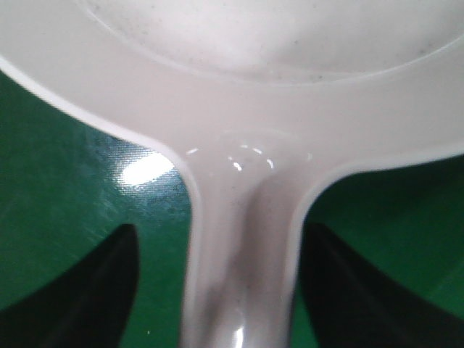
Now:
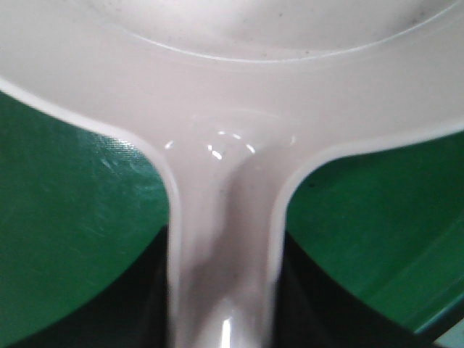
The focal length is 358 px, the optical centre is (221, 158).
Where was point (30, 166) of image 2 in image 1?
[34, 160]
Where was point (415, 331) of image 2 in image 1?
out of view
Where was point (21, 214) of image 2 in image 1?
[20, 215]
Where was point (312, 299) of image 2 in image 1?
on the gripper
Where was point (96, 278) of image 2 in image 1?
hidden
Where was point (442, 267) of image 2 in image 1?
out of view
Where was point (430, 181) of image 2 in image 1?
out of view
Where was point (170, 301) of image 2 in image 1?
on the gripper
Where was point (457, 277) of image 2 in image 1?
out of view
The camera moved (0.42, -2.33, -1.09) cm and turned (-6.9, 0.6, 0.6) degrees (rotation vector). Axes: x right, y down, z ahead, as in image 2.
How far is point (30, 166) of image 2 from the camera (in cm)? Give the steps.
Match in image 1: (34, 160)
Lens distortion: small
Without the rotation = (34, 160) rotated by (6.9, -0.6, -0.6) degrees = (28, 119)
Parallax in y = 119 - 166 = -47 px
Pixels from centre = 119 - 158 = -39 px
Depth = (focal length * move down - pixels from centre * move ahead) / parallax = (358 * (-2.33) - (-39) * (-1.09)) / (-47) = (-834.14 - 42.51) / (-47) = -876.65 / (-47) = 18.7 cm
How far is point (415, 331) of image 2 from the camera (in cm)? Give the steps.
Match in image 1: out of view, so can't triangulate
Estimated depth ~ 19.8 cm
